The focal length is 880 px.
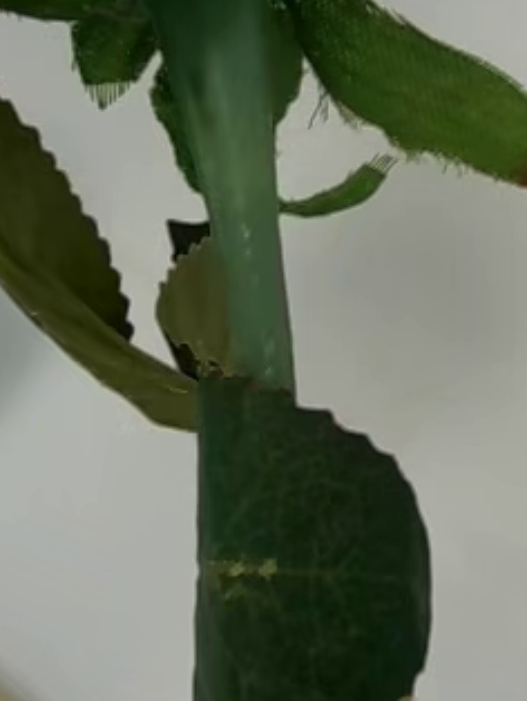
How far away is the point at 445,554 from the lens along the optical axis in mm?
274

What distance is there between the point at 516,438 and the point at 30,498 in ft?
0.506

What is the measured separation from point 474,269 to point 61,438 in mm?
144

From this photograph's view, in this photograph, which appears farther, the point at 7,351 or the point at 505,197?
the point at 505,197

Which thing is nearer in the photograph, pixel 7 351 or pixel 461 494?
pixel 7 351

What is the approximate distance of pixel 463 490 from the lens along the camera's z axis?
27.9cm

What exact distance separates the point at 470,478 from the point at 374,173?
0.339ft

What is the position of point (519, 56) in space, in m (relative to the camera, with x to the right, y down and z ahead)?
(0.092, -0.106, 0.309)

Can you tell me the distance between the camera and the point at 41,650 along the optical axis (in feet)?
0.778

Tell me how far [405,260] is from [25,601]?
15.2cm

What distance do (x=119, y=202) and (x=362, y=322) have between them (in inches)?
3.23

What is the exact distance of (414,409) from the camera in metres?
0.278

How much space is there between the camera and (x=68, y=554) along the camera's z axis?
0.243m

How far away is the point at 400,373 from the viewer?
27.8 centimetres

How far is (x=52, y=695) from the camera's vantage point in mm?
236

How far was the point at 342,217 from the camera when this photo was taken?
0.280 m

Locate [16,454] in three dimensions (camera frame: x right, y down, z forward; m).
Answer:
(-0.065, 0.028, 0.242)

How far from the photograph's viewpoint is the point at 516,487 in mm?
285

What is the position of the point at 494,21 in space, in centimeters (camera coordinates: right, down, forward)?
(8.3, -11.8, 30.8)

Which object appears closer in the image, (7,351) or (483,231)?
(7,351)
